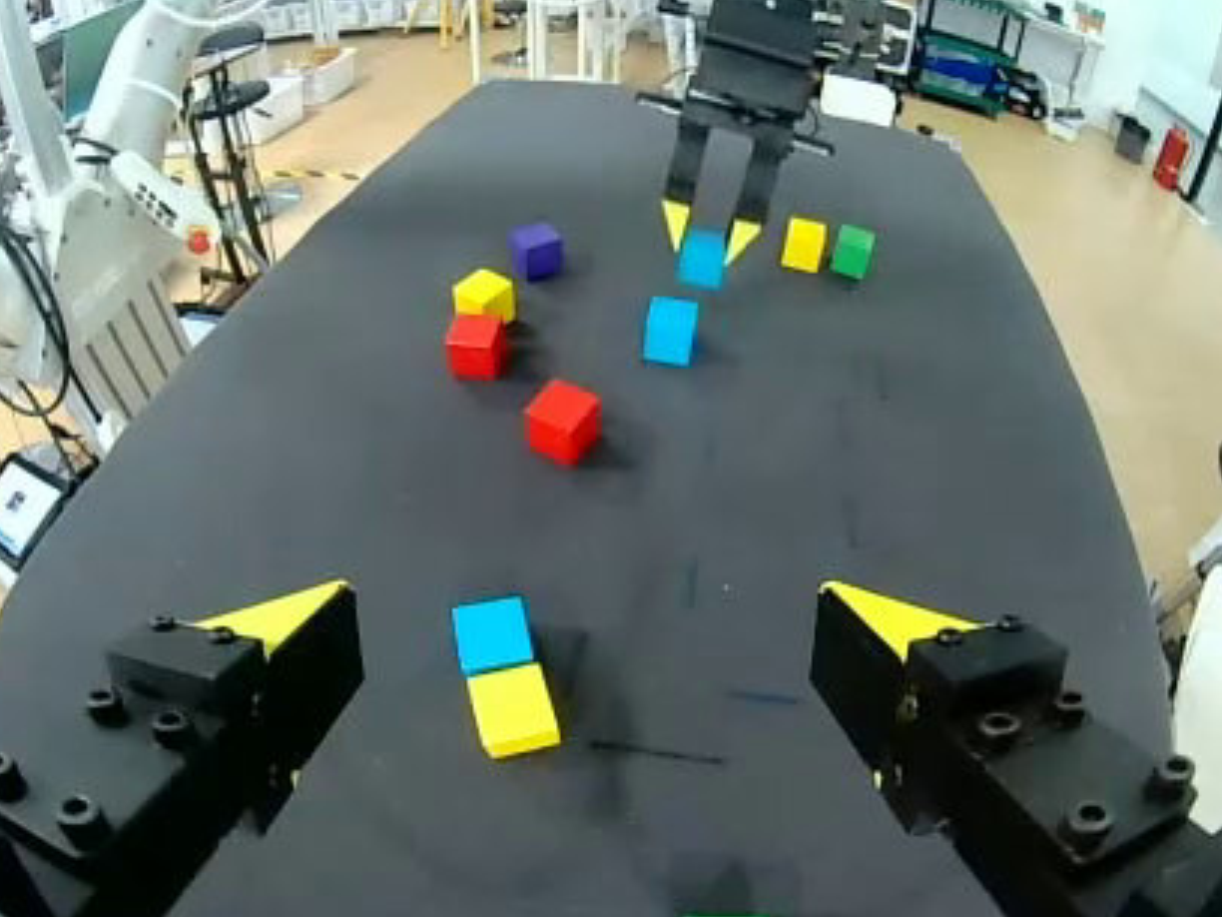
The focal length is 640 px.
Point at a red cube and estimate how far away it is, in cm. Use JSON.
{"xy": [567, 415], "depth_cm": 33.6}
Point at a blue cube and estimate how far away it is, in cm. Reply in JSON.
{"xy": [492, 630], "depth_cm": 24.4}
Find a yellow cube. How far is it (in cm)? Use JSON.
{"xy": [513, 708], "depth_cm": 22.0}
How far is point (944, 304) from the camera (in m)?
0.474
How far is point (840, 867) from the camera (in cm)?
18.9
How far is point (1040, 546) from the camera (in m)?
0.303
